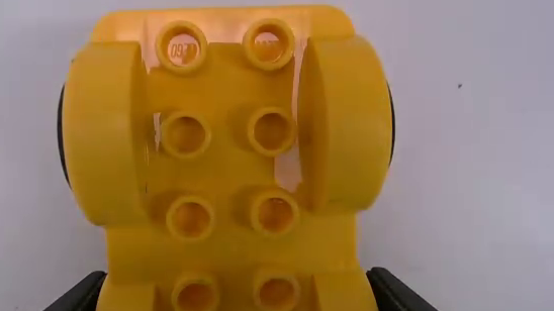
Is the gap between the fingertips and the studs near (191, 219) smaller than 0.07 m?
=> Yes
